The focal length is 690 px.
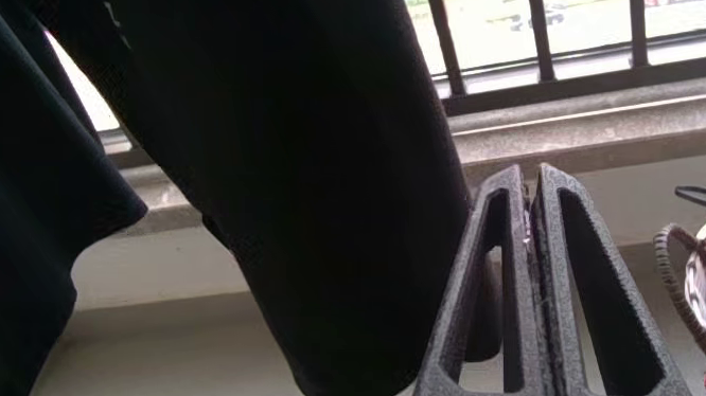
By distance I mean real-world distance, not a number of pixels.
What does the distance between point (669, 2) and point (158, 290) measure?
3.101ft

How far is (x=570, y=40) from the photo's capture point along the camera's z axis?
3.106ft

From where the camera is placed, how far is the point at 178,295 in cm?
125.6

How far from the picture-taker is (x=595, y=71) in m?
0.92

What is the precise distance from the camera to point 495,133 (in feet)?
3.20

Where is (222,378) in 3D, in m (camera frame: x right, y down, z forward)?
(-0.212, 0.297, 1.177)

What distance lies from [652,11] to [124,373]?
1044mm

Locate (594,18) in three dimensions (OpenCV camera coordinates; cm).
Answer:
(33.1, -25.0, 91.6)

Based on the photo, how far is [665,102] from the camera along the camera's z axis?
0.91 m

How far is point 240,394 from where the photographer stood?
1.14m

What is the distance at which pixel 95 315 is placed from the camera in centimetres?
132.3

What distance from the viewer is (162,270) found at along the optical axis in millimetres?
1214

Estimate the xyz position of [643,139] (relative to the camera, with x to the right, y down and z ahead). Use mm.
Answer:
(385, -80, 871)

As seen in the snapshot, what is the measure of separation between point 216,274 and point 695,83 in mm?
811

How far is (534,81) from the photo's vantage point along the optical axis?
3.108 ft
